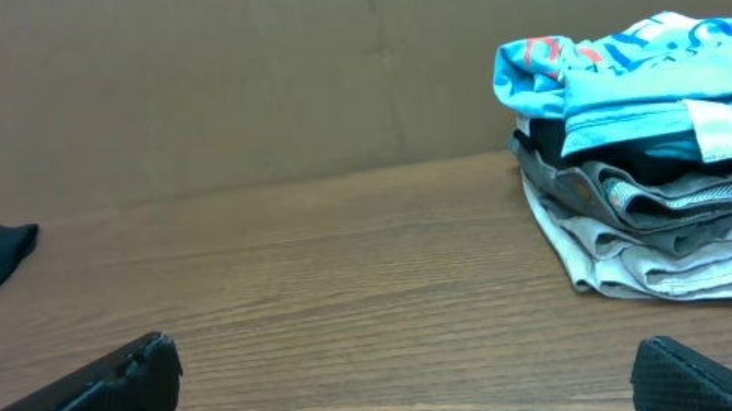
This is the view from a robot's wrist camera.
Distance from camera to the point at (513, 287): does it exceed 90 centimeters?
No
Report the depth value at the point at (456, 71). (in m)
0.587 meters
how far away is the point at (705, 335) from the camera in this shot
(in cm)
29.5 centimeters
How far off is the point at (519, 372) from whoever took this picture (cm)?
31.1 centimeters
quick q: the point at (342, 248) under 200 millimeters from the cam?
No
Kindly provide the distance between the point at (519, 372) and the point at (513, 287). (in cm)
8.5 centimeters
